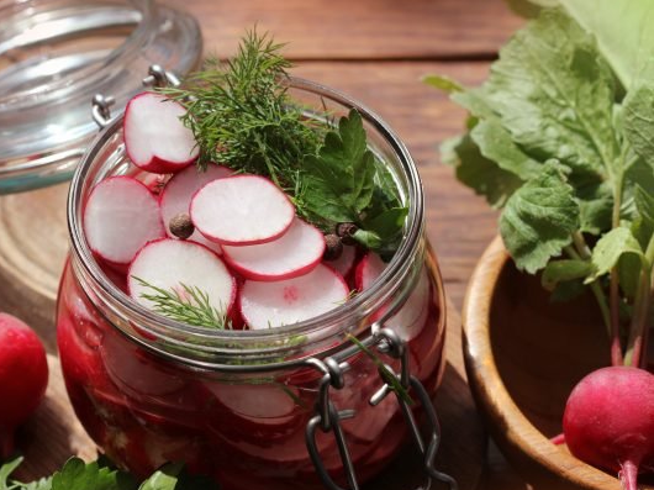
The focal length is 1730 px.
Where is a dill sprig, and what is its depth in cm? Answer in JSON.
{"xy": [251, 115], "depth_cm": 50.9}
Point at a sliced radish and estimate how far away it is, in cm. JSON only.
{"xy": [241, 210], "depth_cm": 49.1}
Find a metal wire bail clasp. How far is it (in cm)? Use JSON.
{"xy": [147, 82], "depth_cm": 54.6}
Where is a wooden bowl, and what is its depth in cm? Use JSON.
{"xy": [532, 374], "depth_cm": 55.9}
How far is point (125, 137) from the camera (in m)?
0.518
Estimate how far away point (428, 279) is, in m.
0.515
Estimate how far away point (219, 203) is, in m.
0.494
